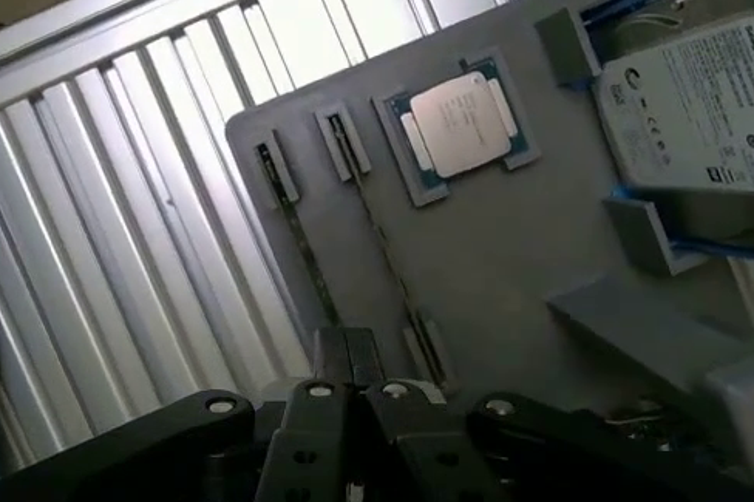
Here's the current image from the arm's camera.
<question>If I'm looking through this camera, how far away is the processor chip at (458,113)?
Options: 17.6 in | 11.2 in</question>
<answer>11.2 in</answer>
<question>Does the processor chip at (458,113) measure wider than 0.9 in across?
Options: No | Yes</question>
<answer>Yes</answer>
